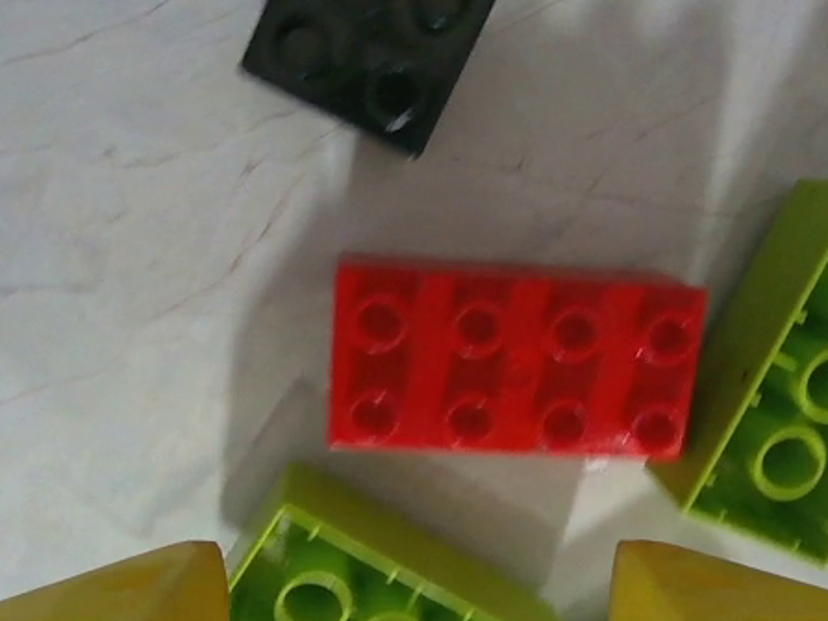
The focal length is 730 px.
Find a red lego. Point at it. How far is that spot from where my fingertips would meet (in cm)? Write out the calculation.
Where the fingertips would meet: at (418, 581), depth ≈ 9.3 cm
Red lego: at (452, 354), depth ≈ 12.2 cm
Ahead = object depth − fingertip depth = 12.2 − 9.3 = 2.9 cm
Right of the fingertips ≈ 0.6 cm
Down from the fingertips ≈ -2.7 cm
Distance = √(ahead² + right² + down²) = √(2.9² + 0.6² + (-2.7)²) = 4.0 cm
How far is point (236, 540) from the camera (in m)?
0.15
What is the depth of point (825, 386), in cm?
13.1
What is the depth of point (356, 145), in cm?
13.4
